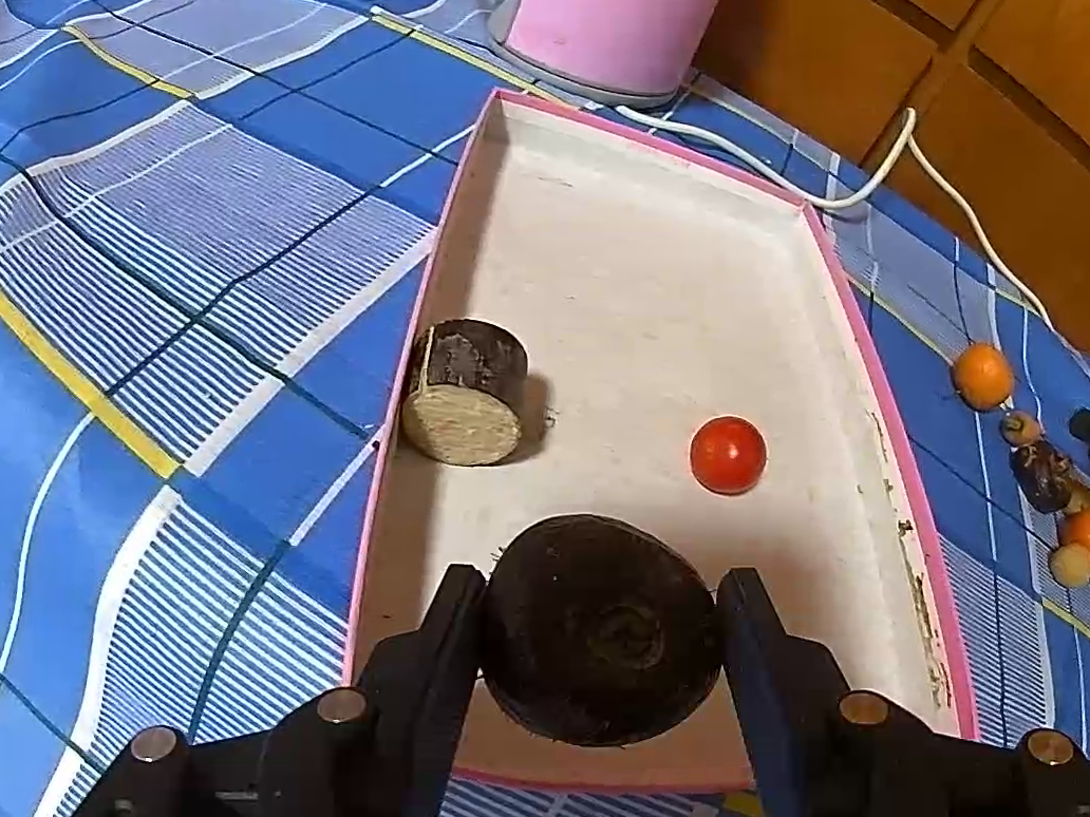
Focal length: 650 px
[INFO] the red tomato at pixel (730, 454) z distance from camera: 21.0cm
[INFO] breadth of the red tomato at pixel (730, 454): 2.6cm
